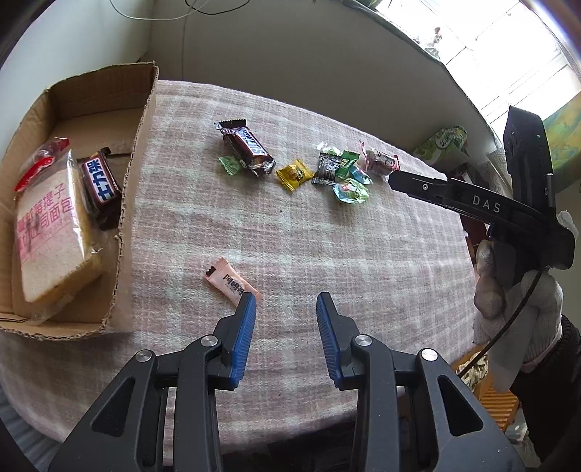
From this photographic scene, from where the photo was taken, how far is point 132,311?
5.32 inches

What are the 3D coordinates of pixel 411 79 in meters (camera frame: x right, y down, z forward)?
(0.432, -0.554, 0.526)

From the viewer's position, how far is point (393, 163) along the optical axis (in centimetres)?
29.3

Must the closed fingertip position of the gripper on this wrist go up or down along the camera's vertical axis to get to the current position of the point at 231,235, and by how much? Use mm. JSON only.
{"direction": "up", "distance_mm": 40}

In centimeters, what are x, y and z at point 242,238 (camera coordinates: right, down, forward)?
(-4.0, -0.2, 20.1)

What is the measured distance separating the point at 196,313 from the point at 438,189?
211 millimetres

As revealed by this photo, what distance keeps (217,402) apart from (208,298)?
9.0 centimetres

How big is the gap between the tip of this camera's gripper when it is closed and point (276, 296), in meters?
0.065

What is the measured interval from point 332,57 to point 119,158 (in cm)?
64.0

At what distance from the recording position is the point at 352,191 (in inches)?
9.77

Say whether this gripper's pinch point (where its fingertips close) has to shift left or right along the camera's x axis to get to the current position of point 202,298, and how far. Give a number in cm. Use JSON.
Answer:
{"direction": "left", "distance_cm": 6.8}

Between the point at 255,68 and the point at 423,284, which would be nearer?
the point at 423,284

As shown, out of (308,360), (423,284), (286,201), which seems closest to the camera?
(308,360)

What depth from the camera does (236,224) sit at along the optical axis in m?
0.203

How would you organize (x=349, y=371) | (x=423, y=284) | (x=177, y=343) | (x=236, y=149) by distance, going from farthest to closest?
(x=423, y=284)
(x=236, y=149)
(x=177, y=343)
(x=349, y=371)

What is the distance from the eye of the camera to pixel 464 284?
34.1cm

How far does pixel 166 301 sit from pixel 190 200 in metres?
0.094

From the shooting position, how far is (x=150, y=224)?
171mm

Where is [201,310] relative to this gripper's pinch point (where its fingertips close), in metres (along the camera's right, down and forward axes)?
(-0.068, 0.022, 0.034)

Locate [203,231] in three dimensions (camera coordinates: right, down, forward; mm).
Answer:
(-73, -8, 189)

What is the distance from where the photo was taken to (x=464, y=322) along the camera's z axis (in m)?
0.307

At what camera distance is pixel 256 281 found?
19.0cm

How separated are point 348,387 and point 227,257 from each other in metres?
0.148

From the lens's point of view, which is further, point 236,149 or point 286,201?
point 286,201

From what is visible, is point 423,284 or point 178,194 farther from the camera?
point 423,284

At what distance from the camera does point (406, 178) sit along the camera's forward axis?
163 mm

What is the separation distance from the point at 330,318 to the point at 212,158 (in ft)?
0.644
